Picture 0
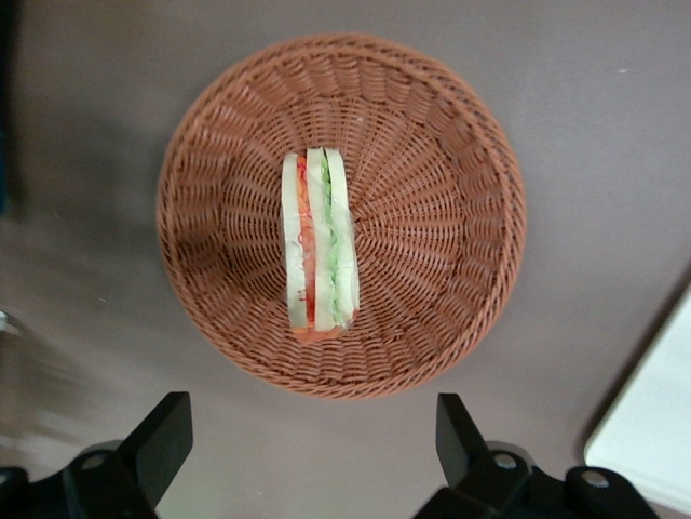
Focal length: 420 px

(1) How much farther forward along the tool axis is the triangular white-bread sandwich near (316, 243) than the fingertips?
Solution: roughly 14.1 centimetres
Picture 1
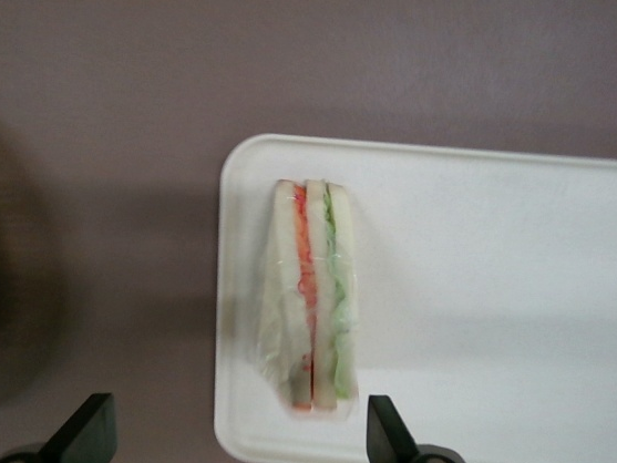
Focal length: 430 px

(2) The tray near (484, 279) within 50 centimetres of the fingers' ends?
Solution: yes
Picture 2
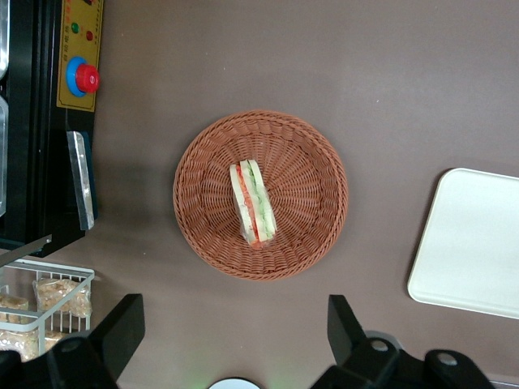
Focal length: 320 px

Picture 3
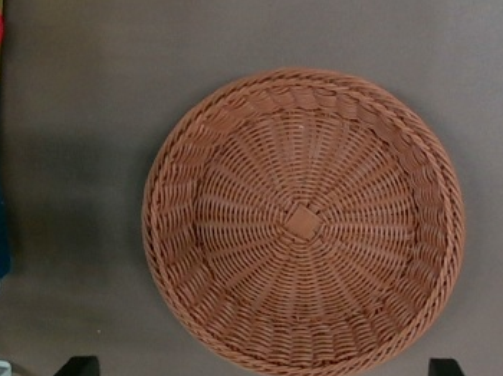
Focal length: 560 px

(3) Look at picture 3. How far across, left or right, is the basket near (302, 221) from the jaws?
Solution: right: 0.7 centimetres
